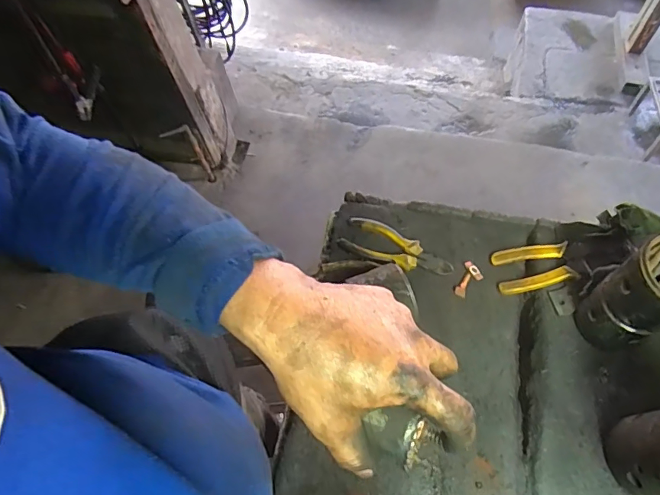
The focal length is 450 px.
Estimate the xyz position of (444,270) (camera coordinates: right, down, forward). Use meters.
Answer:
(0.159, 0.032, 0.607)

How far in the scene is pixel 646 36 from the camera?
206.2 cm

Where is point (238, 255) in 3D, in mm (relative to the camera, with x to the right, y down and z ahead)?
(-54, 5, 286)

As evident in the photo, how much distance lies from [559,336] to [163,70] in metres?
1.24

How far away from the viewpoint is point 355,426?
0.28 meters

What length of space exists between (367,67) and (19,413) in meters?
2.68

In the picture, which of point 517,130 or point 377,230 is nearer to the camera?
point 377,230

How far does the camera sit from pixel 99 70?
1362mm

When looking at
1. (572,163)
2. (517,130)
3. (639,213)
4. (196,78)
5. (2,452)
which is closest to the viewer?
(2,452)

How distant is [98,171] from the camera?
32.3cm

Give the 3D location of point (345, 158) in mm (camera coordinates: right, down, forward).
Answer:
(67, -342, 1739)

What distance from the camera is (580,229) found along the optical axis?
591mm

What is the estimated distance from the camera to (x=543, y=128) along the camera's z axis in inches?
81.09

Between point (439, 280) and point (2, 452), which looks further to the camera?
point (439, 280)

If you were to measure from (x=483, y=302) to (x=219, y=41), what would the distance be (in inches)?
83.40

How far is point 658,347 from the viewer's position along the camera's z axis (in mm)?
543

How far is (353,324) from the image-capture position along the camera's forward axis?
10.84 inches

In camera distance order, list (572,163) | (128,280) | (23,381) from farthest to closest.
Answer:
(572,163) → (128,280) → (23,381)

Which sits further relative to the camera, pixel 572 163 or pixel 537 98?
pixel 537 98

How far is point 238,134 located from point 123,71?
505 millimetres

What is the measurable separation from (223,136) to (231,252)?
154.5 cm

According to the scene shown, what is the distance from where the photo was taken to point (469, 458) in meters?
0.50

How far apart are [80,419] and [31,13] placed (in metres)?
1.26
